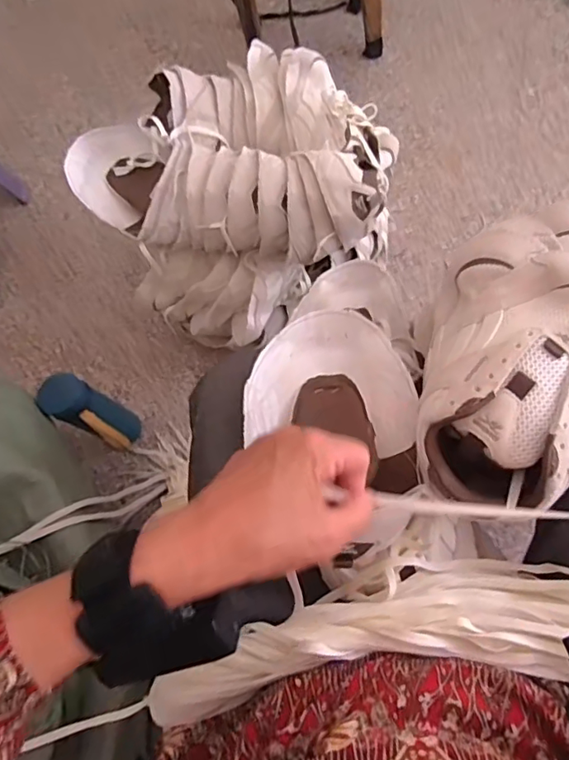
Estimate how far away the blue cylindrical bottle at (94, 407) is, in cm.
82.7
